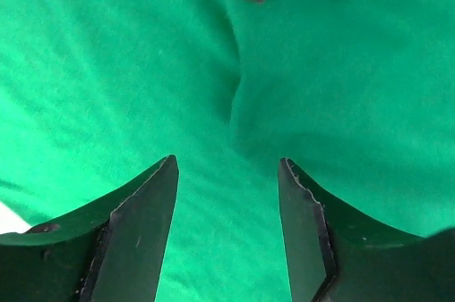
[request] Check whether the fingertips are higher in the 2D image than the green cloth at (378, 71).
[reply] No.
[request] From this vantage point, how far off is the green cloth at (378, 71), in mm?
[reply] The range from the camera to the green cloth at (378, 71) is 140 millimeters.
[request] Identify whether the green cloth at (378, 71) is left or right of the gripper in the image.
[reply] The green cloth at (378, 71) is positioned to the gripper's right.
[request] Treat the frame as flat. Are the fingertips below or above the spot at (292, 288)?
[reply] In the frame, the fingertips are above the spot at (292, 288).
